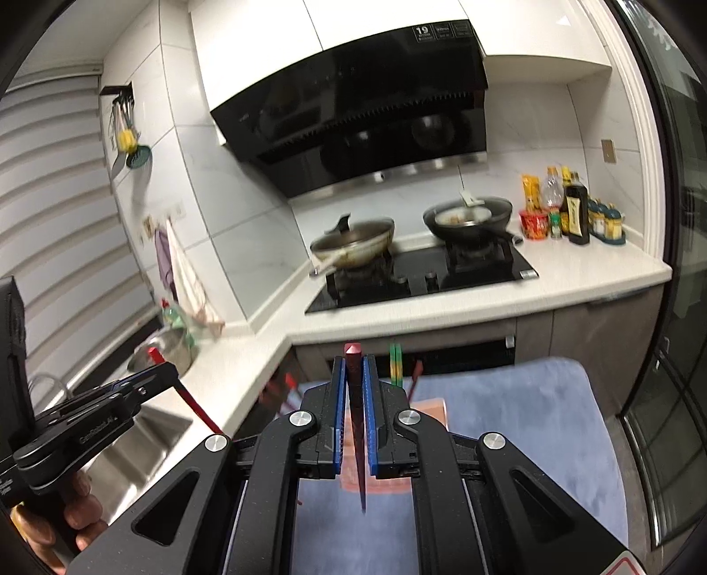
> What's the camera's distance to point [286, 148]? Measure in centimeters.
Approx. 90.7 centimeters
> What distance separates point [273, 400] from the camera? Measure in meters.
Approx. 0.718 meters
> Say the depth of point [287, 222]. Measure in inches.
Approx. 47.6 inches
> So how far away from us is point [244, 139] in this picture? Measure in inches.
Approx. 31.5 inches
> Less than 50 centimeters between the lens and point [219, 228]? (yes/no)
No
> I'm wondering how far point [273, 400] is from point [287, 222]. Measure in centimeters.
Approx. 81.0 centimeters
